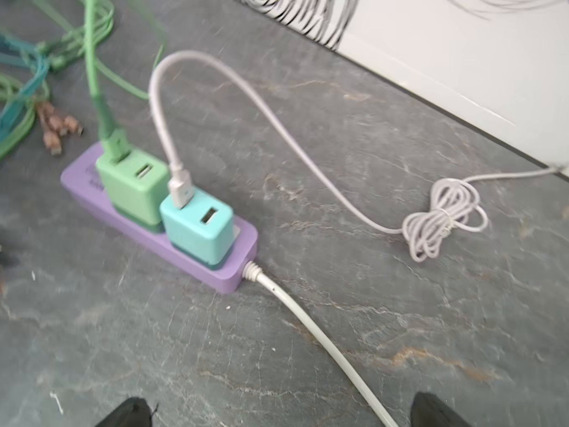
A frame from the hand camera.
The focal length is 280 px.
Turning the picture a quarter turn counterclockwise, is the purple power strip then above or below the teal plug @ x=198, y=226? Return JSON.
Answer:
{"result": "below"}
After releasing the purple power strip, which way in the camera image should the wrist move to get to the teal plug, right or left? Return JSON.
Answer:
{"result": "right"}
